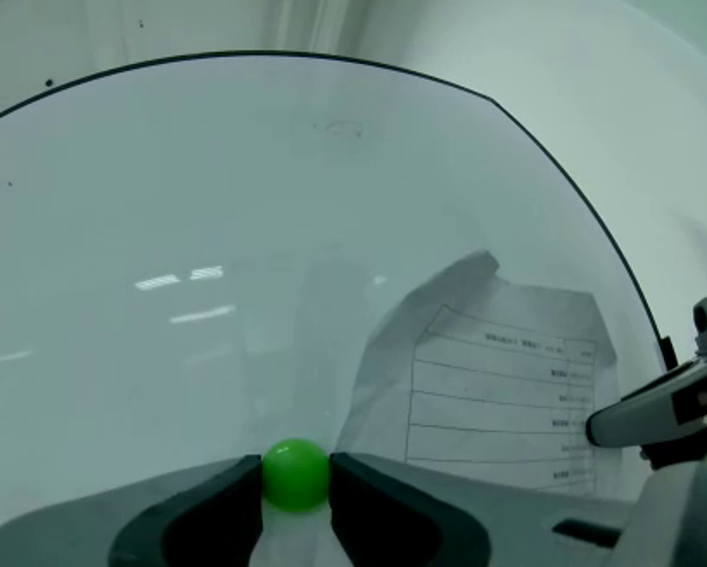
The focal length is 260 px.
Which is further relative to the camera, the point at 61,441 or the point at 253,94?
the point at 253,94

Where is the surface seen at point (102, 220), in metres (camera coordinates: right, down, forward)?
(-0.155, -0.049, 0.120)

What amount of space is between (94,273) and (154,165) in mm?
99

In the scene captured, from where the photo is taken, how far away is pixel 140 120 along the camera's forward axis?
0.183 metres

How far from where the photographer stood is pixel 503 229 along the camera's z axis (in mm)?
229

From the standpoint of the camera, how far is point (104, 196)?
13.0 centimetres

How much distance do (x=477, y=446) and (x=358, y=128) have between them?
27.2 centimetres

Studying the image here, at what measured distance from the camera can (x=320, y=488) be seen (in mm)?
88

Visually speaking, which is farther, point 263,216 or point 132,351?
point 263,216

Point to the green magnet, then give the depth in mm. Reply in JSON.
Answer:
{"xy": [296, 474], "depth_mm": 87}

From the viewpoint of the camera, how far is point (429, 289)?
155 mm

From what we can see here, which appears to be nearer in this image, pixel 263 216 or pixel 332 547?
pixel 332 547

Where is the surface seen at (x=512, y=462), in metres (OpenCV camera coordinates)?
(0.098, 0.097, 0.124)

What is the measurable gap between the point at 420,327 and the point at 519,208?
20.9cm

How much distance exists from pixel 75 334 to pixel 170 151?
0.156 metres

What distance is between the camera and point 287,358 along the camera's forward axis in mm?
112

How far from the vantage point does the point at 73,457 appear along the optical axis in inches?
2.22

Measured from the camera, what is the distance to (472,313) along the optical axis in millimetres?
152
